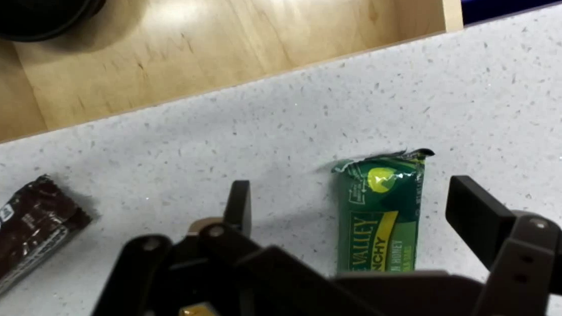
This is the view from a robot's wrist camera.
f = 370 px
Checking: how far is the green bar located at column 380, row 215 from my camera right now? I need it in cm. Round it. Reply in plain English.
It's 19 centimeters away.

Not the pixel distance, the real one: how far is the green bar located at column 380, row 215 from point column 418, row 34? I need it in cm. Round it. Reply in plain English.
Somewhere around 18 centimeters.

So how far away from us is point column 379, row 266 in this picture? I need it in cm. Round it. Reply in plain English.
Close to 20 centimeters.

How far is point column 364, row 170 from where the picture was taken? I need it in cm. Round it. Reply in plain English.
19 centimeters or so.

